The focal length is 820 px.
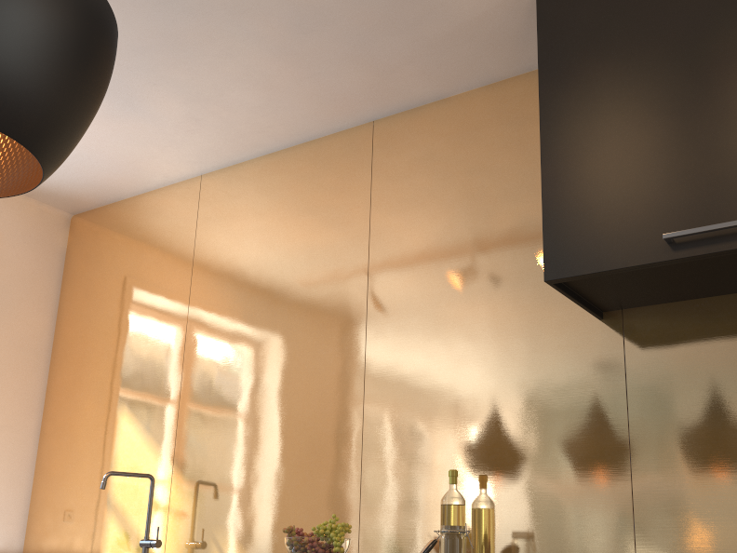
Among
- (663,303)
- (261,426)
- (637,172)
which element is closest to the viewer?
(637,172)

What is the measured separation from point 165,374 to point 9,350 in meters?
0.99

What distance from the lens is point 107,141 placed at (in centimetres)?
400

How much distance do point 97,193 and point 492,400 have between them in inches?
105

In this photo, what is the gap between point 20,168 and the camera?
1258 millimetres

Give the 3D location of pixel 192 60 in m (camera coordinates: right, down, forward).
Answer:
(-0.69, -0.85, 3.32)

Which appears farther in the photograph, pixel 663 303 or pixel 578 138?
pixel 663 303

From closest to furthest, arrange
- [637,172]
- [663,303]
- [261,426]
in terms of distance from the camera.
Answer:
[637,172]
[663,303]
[261,426]

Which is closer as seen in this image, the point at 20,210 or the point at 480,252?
the point at 480,252

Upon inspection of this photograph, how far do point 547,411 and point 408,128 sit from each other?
1404mm

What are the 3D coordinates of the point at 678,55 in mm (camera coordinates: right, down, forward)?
(908, -645, 2402)

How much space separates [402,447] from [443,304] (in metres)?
0.57

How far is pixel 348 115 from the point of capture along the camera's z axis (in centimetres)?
367

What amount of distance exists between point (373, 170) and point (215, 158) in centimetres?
93

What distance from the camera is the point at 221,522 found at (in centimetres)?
354

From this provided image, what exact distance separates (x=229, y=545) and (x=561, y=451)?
155cm

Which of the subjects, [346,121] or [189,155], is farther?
[189,155]

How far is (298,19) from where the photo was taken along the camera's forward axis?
304 cm

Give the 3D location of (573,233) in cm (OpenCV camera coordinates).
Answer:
(61, -13, 244)

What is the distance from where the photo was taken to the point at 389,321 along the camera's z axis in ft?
10.9

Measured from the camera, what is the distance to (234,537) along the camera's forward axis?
11.4ft

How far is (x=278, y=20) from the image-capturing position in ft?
10.0

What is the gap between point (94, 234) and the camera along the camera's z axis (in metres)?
4.70
